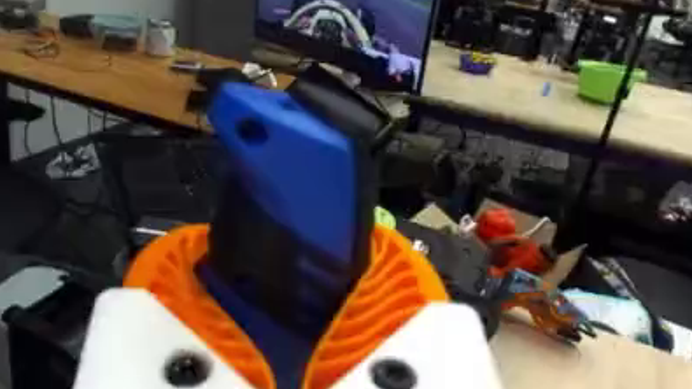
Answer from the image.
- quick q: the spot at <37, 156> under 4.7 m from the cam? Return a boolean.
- true
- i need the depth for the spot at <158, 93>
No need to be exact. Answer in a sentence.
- From the lens, the spot at <158, 93> is about 1.6 m away.
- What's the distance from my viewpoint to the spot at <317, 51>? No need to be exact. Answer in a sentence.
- The camera sees the spot at <317, 51> at a depth of 1.6 m.
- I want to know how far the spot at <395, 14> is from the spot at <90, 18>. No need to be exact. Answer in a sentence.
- A straight line from the spot at <395, 14> to the spot at <90, 18> would be 1.1 m long.
